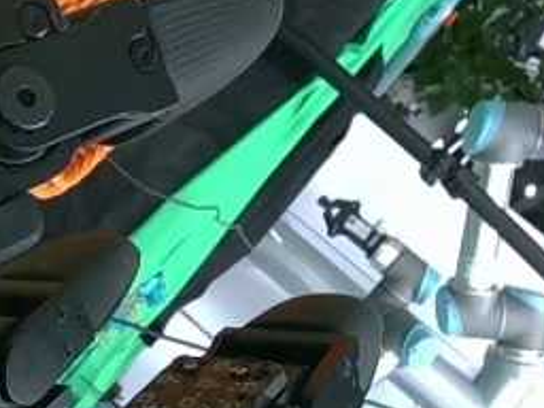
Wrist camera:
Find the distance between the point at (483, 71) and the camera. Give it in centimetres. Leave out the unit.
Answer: 361.2
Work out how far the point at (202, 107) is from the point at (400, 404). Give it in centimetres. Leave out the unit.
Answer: 80.2
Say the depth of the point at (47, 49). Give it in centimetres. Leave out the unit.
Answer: 8.9
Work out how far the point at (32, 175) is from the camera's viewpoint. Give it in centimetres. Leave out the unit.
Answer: 8.9
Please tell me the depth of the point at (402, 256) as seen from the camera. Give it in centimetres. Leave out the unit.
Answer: 167.8
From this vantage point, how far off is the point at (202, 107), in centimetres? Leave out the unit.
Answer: 83.6
